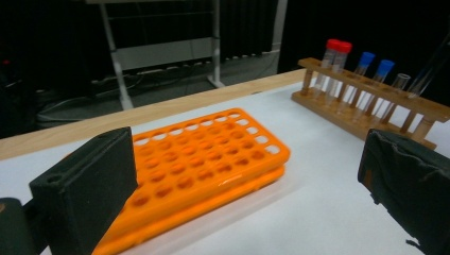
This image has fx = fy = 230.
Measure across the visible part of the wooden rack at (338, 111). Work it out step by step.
True size ≈ 21.4 cm
Edges: (302, 86), (428, 131)
Size in the image = √((428 − 302)² + (131 − 86)²) = 134 px
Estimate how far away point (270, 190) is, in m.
0.29
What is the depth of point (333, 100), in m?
0.46
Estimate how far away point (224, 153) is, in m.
0.27
